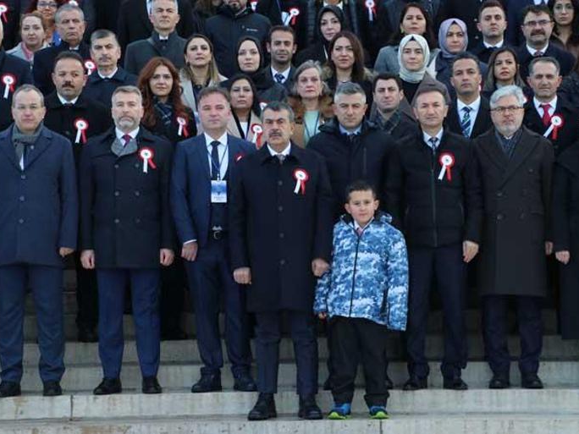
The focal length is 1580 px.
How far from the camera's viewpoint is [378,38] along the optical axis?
48.7 ft

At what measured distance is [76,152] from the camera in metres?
12.0

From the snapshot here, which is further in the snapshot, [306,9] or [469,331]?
[306,9]

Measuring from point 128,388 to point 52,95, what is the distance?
2413mm

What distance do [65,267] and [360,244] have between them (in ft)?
8.67

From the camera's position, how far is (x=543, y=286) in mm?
11309

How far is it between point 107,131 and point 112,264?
3.37ft

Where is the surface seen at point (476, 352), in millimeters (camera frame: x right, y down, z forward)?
(1408, 1022, 11911)

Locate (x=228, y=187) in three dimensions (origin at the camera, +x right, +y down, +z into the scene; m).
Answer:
(-0.44, -0.21, 11.31)

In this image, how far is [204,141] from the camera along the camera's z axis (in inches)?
451

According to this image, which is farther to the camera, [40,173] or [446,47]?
[446,47]

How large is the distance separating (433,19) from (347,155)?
13.4 ft

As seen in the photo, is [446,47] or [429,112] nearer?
[429,112]

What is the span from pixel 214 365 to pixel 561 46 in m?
4.87

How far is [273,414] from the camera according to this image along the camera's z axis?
35.9 ft

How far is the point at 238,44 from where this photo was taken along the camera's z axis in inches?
556

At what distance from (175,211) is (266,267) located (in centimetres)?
80

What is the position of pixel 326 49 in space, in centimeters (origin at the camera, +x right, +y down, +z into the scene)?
(33, -150, 1409)

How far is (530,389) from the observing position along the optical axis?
11192 mm

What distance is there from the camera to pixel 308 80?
12101 millimetres

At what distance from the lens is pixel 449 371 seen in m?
11.3
